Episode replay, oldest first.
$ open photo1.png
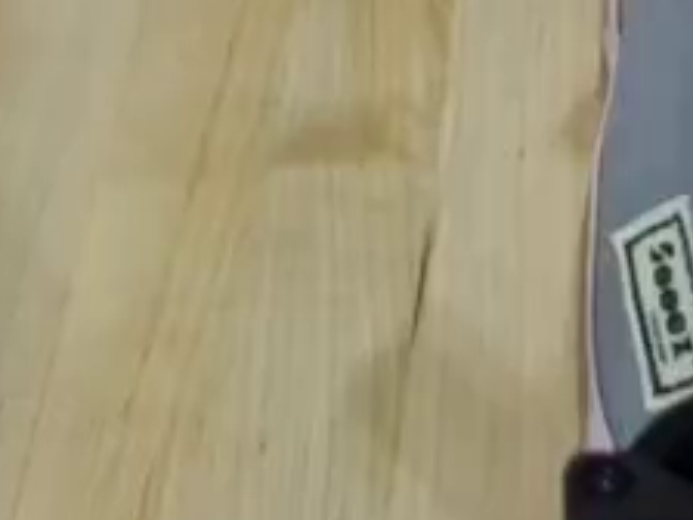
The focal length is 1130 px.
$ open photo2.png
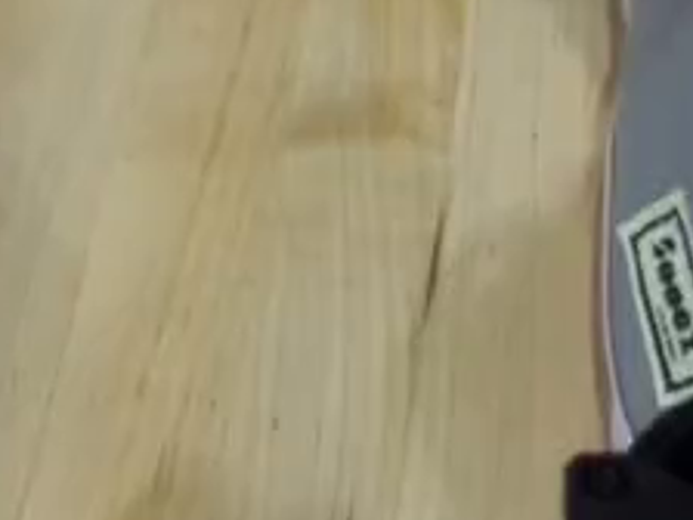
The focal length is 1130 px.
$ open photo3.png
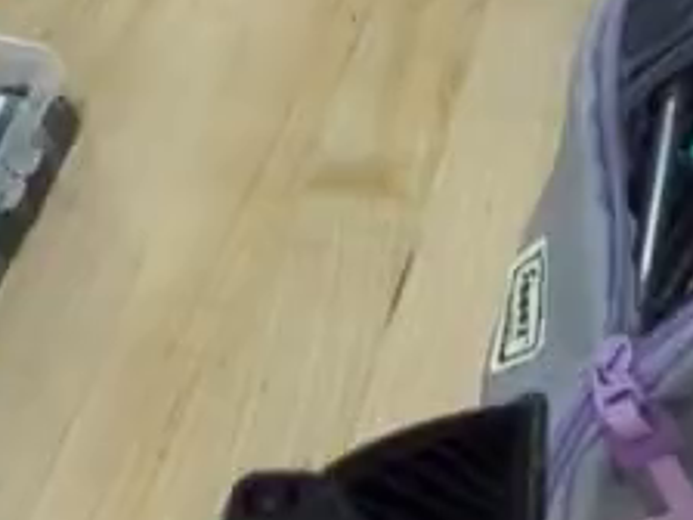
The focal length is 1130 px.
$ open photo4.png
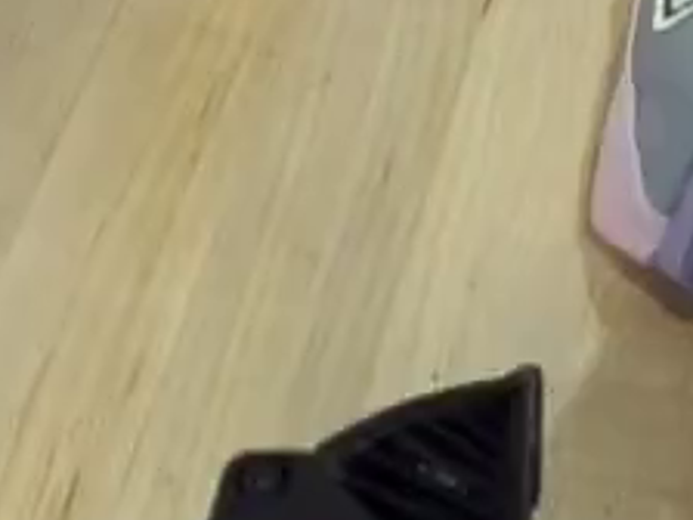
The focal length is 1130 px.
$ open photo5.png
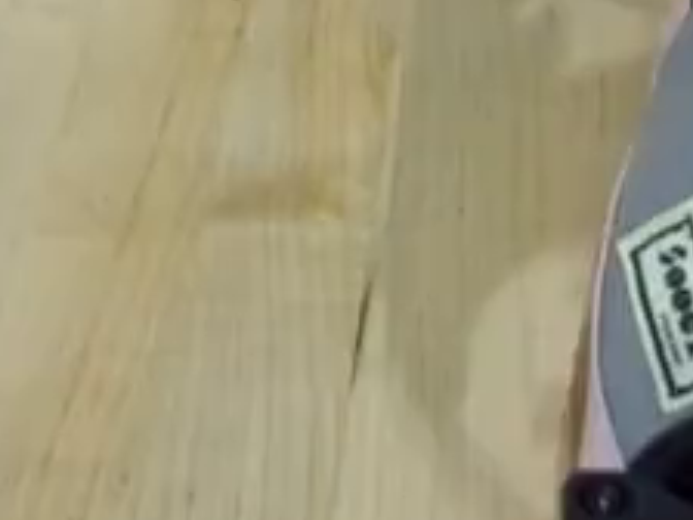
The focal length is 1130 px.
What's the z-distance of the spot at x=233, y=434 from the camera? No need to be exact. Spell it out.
two hundred seventy-six millimetres
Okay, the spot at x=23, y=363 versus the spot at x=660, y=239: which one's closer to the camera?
the spot at x=660, y=239
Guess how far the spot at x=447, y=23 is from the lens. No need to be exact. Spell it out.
three hundred forty-five millimetres
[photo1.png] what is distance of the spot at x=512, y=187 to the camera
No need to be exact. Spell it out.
three hundred millimetres
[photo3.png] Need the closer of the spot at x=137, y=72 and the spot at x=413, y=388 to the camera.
the spot at x=413, y=388
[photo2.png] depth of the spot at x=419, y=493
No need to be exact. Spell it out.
two hundred sixty-eight millimetres
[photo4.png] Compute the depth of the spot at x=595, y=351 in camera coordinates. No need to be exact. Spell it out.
two hundred fifty-eight millimetres
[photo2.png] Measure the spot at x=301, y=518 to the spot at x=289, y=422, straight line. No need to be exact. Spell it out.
twenty-five millimetres
